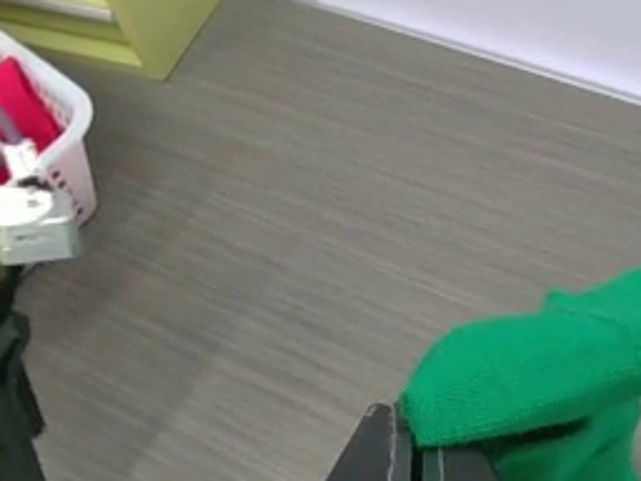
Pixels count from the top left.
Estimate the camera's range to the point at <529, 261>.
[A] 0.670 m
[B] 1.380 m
A

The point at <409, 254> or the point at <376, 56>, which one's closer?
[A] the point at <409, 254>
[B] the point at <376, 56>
A

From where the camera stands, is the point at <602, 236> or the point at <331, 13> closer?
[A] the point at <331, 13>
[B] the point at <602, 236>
B

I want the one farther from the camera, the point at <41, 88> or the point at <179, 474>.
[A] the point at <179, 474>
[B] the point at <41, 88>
B

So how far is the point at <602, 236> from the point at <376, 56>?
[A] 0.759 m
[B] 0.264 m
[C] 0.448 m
B

